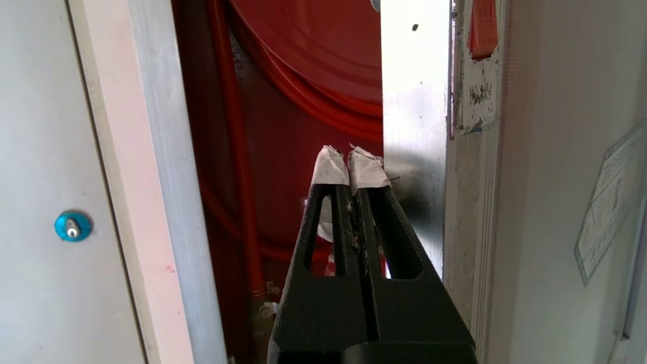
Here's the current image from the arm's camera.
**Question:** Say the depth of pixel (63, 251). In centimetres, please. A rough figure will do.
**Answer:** 57

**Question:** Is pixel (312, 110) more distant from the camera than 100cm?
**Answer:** nope

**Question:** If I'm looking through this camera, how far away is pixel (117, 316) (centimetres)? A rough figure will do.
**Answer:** 62

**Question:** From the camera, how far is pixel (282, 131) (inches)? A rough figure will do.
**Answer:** 21

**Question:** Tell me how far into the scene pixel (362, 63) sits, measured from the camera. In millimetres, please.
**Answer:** 399

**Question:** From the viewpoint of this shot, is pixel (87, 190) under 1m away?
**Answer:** yep

